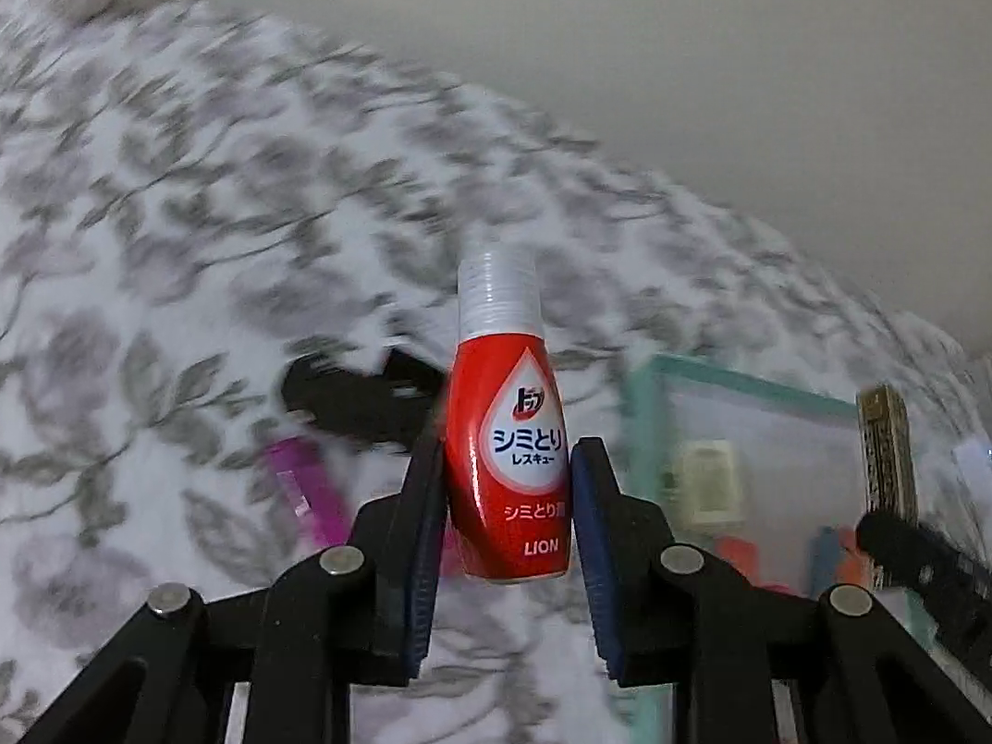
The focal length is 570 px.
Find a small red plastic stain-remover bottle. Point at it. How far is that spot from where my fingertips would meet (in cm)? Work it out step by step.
Where the fingertips would meet: pixel (502, 457), depth ≈ 13.1 cm
Small red plastic stain-remover bottle: pixel (503, 418), depth ≈ 11.4 cm
Forward = object depth - fingertip depth = 11.4 - 13.1 = -1.7 cm
Right of the fingertips ≈ 0.0 cm
Down from the fingertips ≈ -1.3 cm
Straight-line distance = √(forward² + right² + down²) = √((-1.7)² + 0.0² + (-1.3)²) = 2.1 cm
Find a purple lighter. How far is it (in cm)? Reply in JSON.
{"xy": [298, 464], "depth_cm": 24.3}
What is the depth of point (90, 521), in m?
0.196
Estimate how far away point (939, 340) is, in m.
0.543
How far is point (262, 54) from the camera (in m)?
0.434
